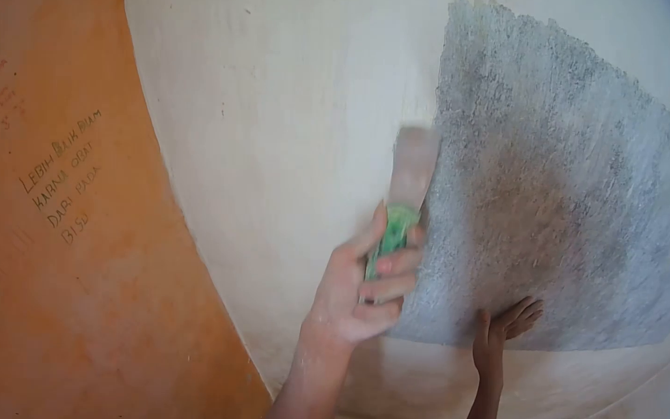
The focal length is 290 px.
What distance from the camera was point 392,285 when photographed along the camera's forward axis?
234 mm

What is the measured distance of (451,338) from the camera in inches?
19.15

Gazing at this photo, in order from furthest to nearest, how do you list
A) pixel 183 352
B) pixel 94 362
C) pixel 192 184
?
pixel 183 352, pixel 192 184, pixel 94 362

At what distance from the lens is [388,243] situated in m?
0.250

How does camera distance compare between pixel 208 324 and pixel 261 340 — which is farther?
pixel 261 340

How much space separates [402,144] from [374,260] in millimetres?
112

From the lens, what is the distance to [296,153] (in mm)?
310

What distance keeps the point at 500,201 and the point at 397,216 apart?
0.144 meters

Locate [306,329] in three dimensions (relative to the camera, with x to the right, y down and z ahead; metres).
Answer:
(-0.026, 0.115, 0.260)

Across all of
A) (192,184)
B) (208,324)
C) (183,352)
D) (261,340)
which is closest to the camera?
(192,184)

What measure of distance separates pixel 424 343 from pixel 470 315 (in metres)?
0.137

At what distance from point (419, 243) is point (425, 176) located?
0.201ft

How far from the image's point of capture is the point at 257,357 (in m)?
0.751

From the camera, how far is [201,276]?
47.7 centimetres

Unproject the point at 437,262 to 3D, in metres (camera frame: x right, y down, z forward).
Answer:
(0.141, 0.069, 0.369)

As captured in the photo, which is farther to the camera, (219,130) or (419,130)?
(219,130)

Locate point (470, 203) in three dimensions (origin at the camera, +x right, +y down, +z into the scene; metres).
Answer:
(0.155, -0.010, 0.303)

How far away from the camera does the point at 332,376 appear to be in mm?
264

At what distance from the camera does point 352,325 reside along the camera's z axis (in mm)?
244

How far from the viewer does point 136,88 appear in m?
0.261

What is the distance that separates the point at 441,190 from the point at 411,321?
27.6 cm

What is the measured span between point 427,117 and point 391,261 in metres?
0.139
